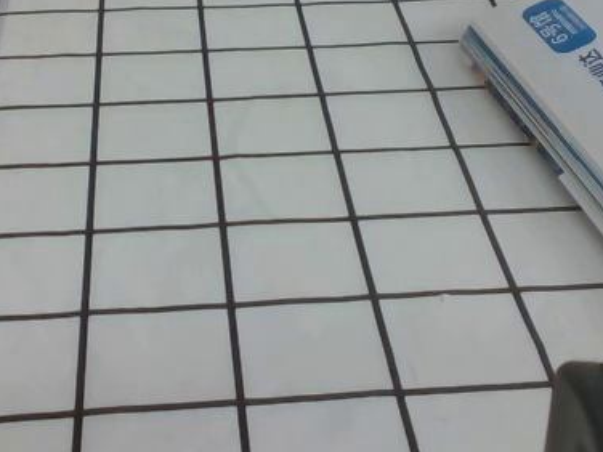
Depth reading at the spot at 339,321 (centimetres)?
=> 32.9 centimetres.
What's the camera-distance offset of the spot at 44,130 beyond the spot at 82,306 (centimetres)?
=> 7.4 centimetres.
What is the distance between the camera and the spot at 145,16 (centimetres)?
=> 47.5 centimetres.
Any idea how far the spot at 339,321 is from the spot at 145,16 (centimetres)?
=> 21.9 centimetres.
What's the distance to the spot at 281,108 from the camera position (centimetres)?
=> 42.2 centimetres.
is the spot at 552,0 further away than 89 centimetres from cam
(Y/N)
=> N.
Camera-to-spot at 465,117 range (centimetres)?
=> 42.2 centimetres.
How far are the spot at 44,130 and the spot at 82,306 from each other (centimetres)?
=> 10.6 centimetres.
